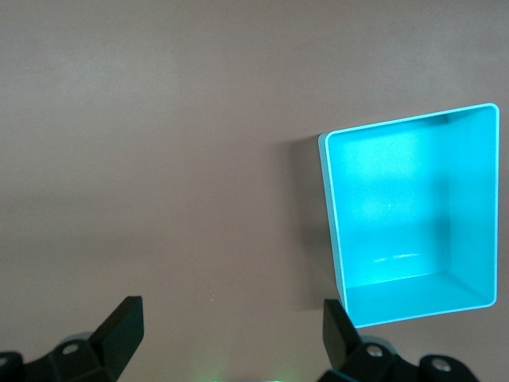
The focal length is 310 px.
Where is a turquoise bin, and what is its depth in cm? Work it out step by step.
Position in the image: (410, 182)
Edge pixels: (407, 118), (433, 314)
Size in pixels = sqrt((433 - 407)^2 + (314 - 118)^2) = 198 px
True size: about 32.7 cm
Distance from the camera = focal length * true size / size in pixels = 310 * 32.7 / 198 = 51.2 cm
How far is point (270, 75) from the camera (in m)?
0.498
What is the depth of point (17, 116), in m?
0.508
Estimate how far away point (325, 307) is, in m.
0.141
